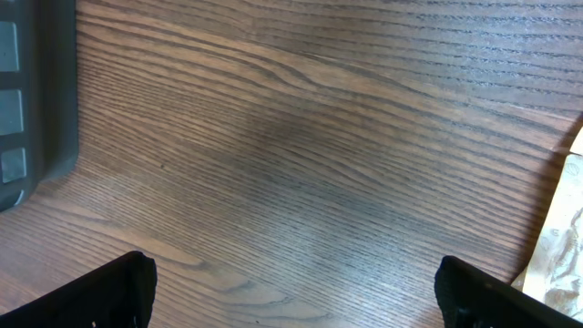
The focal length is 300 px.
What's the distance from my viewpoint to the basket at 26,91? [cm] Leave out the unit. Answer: 17.7
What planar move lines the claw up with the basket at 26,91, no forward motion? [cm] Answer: 16.0 to the left; 3.4 up
